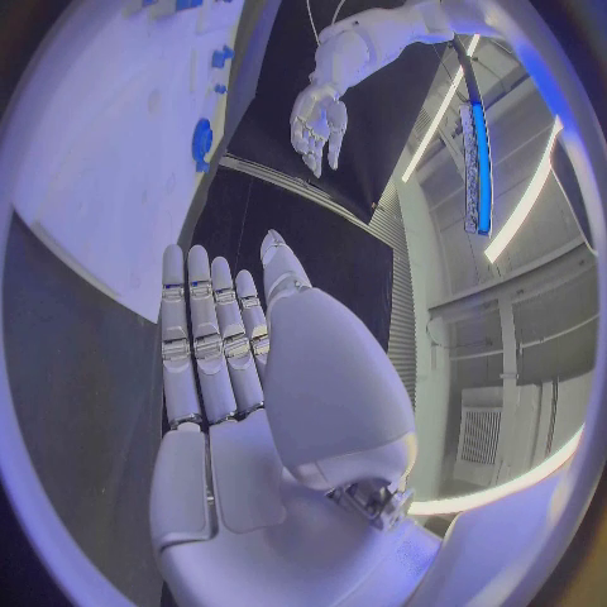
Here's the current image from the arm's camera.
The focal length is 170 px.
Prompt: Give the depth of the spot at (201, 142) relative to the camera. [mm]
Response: I'd estimate 209 mm.

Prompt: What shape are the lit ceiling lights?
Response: They are long, narrow strips.

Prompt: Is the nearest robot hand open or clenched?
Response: Open, with fingers extended

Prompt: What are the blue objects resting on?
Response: A white tabletop

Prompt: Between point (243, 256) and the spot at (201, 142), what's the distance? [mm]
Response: The distance is about 588 mm.

